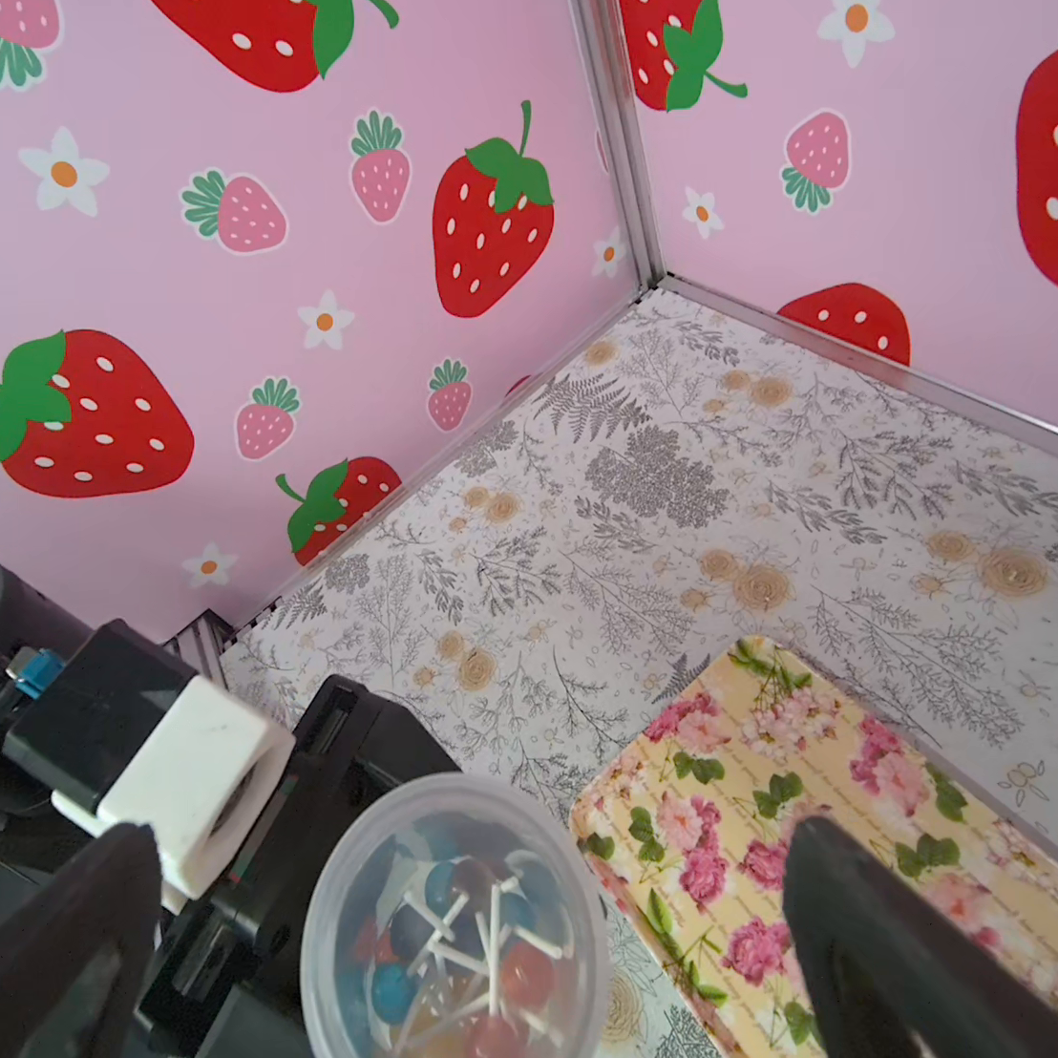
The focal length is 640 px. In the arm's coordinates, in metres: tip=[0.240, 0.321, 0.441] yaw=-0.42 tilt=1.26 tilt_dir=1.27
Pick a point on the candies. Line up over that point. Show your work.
Candies: pixel (464, 936)
Where the gripper would land: below the image
Offset right in the image ≈ -0.032 m
Offset up in the image ≈ 0.011 m
Image right, in the arm's axes = (cos(yaw), sin(yaw)) = (cos(-0.42), sin(-0.42)) = (0.913, -0.408)
Image up, in the arm's axes = (-sin(yaw), cos(yaw)) = (0.408, 0.913)
Move = offset right × image right + offset up × image up = -0.032 × (0.913, -0.408) + 0.011 × (0.408, 0.913) = (-0.025, 0.023) m
Goal = tip + move = (0.240, 0.321) + (-0.025, 0.023) = (0.215, 0.344) m
Distance to move = √((-0.025)² + 0.023²) = 0.034 m
Lined up already (within 0.02 m)? 0.034 ≥ 0.02, so no
